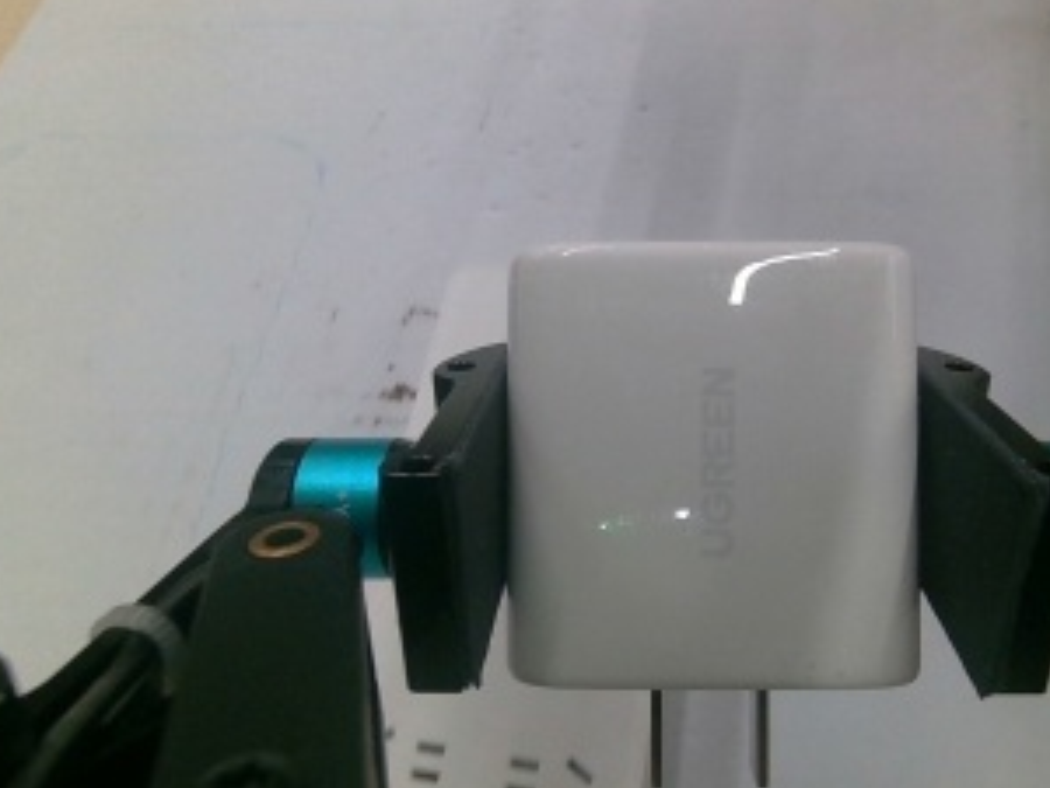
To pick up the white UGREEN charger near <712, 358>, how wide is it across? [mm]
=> Somewhere near 46 millimeters.
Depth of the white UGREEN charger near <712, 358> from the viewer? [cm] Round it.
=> Close to 8 centimeters.
